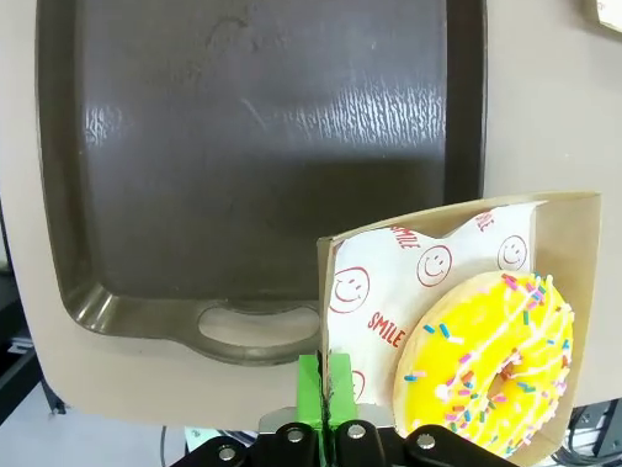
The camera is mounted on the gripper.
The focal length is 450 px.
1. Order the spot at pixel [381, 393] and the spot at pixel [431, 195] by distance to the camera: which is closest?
The spot at pixel [381, 393]
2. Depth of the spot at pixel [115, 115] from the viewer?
Roughly 27.6 cm
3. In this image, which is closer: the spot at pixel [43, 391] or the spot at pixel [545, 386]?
The spot at pixel [545, 386]
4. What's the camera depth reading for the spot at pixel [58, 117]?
Roughly 26.8 cm
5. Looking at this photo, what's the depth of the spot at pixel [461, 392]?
Roughly 15.2 cm
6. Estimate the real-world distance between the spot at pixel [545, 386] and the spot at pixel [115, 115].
Roughly 29.7 cm
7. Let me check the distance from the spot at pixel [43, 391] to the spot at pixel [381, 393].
Roughly 152.5 cm
